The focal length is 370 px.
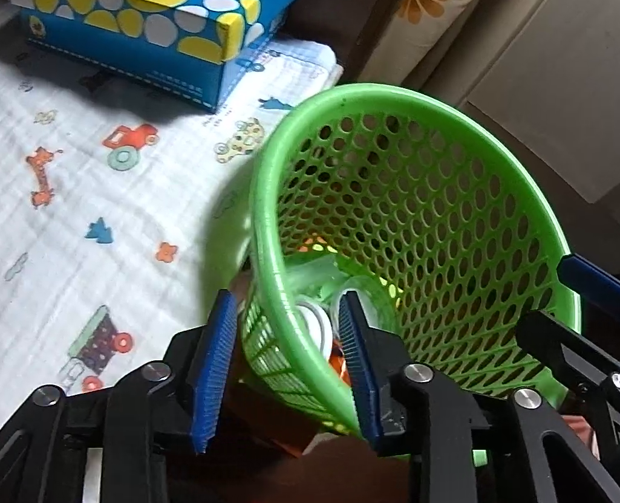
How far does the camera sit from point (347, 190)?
13.89 inches

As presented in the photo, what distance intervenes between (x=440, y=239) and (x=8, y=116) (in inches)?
16.27

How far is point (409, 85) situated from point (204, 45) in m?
0.741

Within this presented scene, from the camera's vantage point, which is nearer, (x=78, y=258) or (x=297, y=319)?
(x=297, y=319)

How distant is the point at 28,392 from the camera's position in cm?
14.6

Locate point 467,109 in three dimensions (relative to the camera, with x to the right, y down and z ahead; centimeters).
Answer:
(27.9, -23.8, 57.5)

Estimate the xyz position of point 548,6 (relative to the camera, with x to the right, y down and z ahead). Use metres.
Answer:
(0.357, -0.338, 0.370)

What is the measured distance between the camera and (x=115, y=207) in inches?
8.09

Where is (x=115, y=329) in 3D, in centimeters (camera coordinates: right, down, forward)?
(-10.3, 4.5, 17.8)

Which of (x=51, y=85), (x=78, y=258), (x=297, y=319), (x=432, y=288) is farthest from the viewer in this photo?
(x=432, y=288)

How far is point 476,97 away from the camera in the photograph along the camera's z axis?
549 millimetres

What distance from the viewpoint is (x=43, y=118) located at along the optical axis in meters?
0.213

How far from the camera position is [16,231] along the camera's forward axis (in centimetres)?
17.7

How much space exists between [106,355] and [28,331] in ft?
0.160

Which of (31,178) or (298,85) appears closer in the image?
(31,178)

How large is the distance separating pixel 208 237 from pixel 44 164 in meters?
0.128

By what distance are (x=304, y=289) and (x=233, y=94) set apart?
0.240 m

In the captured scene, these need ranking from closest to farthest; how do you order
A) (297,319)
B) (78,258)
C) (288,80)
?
1. (297,319)
2. (78,258)
3. (288,80)

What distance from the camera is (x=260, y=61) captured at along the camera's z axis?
0.305 m

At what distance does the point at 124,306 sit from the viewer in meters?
0.185

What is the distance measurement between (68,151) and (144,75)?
0.085 metres

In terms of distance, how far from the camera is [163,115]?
0.803ft
